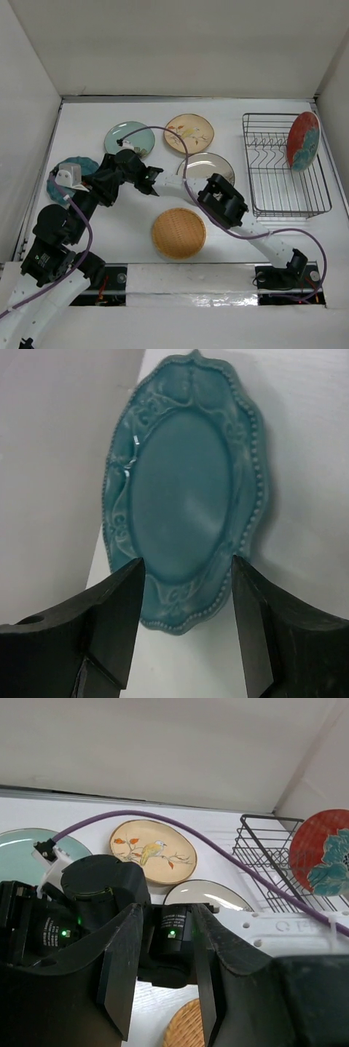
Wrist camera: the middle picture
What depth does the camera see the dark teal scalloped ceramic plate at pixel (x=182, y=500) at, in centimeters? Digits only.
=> 22.7
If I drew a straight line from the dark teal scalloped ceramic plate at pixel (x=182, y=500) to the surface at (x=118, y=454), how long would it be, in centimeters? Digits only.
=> 10.3
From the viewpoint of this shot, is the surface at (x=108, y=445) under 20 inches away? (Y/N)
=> Y
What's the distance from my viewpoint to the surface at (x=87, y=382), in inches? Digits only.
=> 12.9
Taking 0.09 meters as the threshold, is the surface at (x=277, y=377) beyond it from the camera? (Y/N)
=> Y
